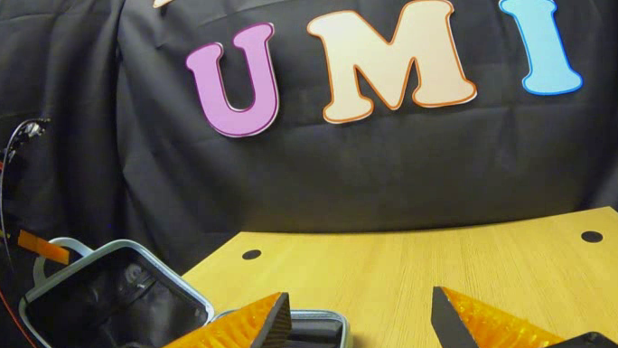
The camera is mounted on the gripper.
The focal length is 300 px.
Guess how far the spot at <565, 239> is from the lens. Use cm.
45.7 cm
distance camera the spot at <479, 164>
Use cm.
60.4 cm
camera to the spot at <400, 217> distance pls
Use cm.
70.4 cm
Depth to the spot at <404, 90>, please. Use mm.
616 mm
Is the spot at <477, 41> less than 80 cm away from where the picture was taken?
yes
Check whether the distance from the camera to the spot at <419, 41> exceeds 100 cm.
no
